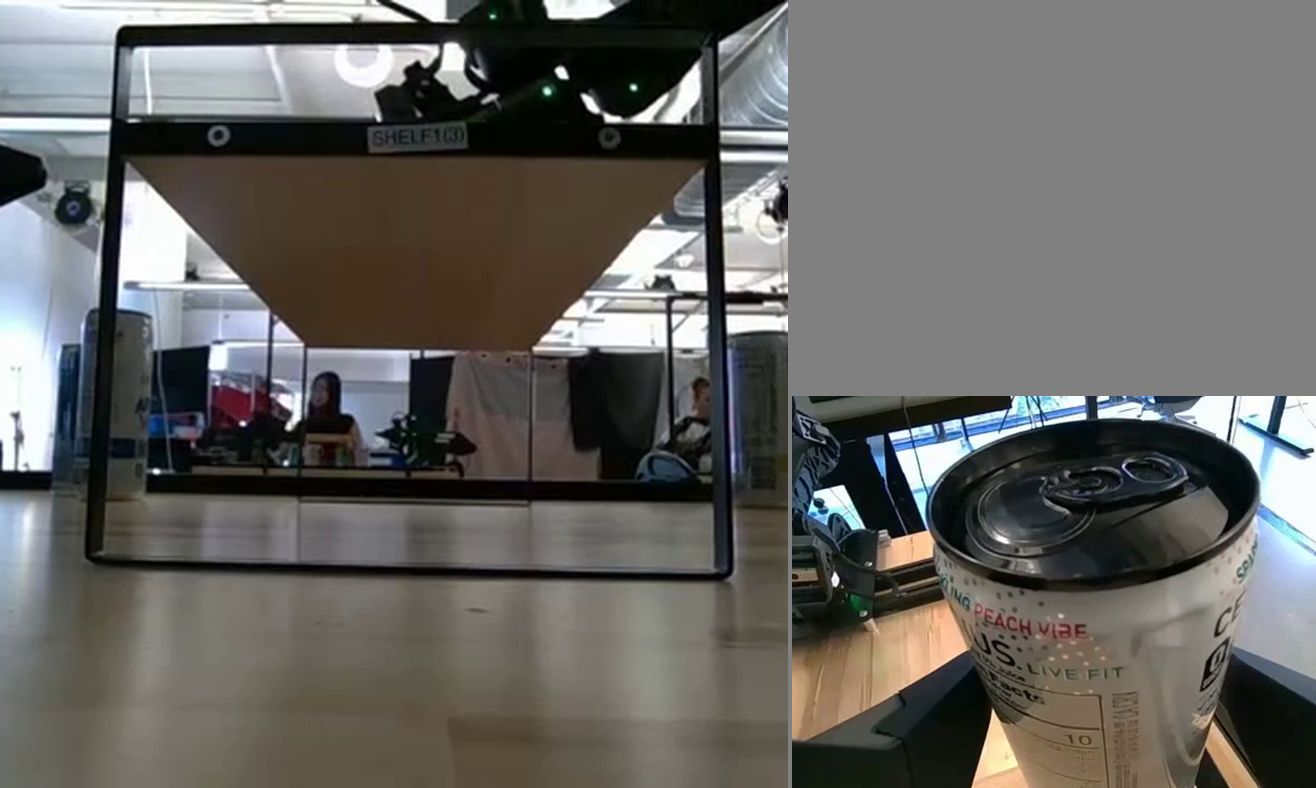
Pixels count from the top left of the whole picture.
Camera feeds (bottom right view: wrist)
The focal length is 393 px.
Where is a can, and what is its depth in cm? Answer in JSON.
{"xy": [1098, 605], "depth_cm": 5.6}
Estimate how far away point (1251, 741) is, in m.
0.090
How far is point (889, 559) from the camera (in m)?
0.590
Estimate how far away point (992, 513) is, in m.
0.075
